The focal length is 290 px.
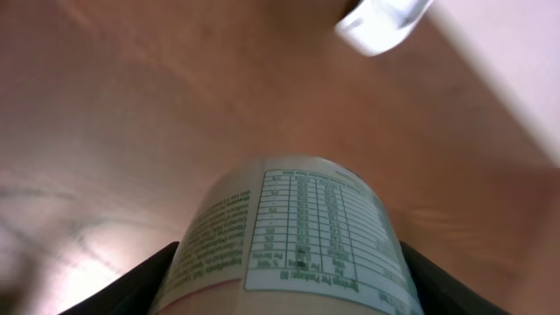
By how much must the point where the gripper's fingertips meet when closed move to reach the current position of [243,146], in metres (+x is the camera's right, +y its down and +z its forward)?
(-0.054, -0.050, 0.310)

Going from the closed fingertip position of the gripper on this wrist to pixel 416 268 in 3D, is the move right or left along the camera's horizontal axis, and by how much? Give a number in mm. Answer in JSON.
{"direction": "right", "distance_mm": 36}

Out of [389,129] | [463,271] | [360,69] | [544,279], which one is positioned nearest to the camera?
[360,69]

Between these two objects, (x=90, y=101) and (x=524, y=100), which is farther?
(x=524, y=100)

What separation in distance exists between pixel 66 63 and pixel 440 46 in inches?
23.00

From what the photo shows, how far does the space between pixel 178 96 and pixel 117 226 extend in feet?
0.59

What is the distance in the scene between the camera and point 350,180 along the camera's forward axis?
0.298 ft

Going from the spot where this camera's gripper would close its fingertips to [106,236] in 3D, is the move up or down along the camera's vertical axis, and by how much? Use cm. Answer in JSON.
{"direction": "down", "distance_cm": 6.5}

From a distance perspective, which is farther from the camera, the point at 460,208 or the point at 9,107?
the point at 460,208

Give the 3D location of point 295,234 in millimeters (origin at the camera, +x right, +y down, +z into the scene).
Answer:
(3, 18, 66)

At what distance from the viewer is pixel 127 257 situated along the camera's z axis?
1.198 feet

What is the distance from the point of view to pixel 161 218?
37.4 centimetres

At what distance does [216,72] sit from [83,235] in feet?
0.86

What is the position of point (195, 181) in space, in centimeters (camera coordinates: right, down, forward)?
(-11.7, 3.2, 38.5)

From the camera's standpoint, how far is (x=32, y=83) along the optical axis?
0.990 ft

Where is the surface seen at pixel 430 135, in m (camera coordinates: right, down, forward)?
(0.289, -0.044, 0.550)

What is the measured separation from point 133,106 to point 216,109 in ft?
0.33

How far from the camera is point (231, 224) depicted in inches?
2.88

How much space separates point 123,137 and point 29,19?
0.485 feet

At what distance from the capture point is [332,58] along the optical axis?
1.442ft

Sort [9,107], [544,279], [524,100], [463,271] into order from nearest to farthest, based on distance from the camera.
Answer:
1. [9,107]
2. [524,100]
3. [463,271]
4. [544,279]

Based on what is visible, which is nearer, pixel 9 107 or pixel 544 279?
pixel 9 107

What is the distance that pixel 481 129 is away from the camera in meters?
0.61

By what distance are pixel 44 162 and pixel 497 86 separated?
0.81 metres

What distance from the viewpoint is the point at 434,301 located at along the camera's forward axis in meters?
0.06

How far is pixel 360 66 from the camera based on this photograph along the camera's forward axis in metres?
0.46

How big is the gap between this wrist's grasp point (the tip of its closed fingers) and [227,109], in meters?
0.32
